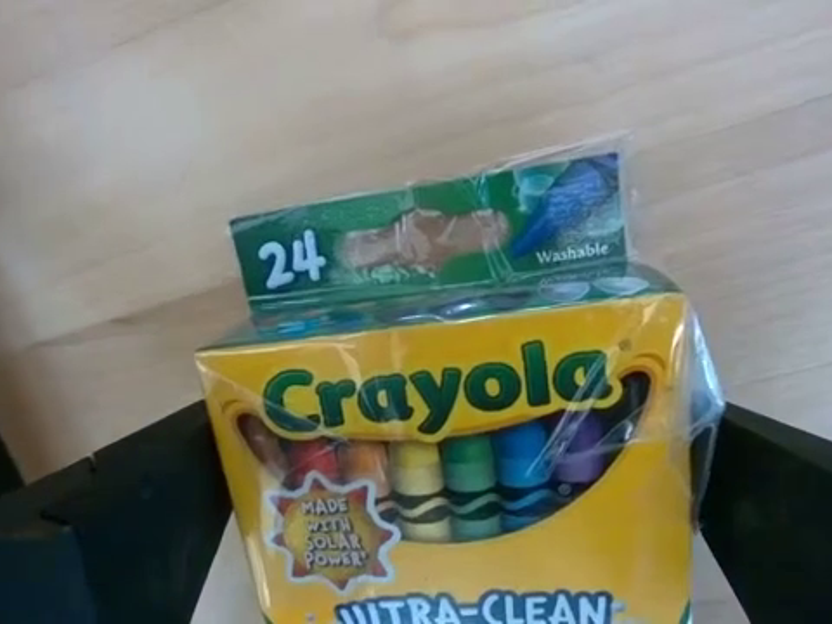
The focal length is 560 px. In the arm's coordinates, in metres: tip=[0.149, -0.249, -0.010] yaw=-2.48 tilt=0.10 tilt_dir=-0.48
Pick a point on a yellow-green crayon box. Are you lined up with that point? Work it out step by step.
Yellow-green crayon box: at (451, 468)
Spot straight below the gripper: (444, 416)
Error right in the picture ≈ -0.001 m
Error up in the picture ≈ 0.004 m
Picture right, in the arm's axes = (cos(yaw), sin(yaw)) = (cos(-2.48), sin(-2.48)) = (-0.789, -0.614)
Picture up, in the arm's axes = (-sin(yaw), cos(yaw)) = (0.614, -0.789)
Move = error right * picture right + error up * picture up = -0.001 * (-0.789, -0.614) + 0.004 * (0.614, -0.789) = (0.003, -0.003) m
Goal = tip + move = (0.149, -0.249) + (0.003, -0.003) = (0.152, -0.252) m
Length of the move = sqrt(0.003^2 + (-0.003)^2) = 0.004 m
Lined up (within 0.02 m)? 0.004 < 0.02, so yes
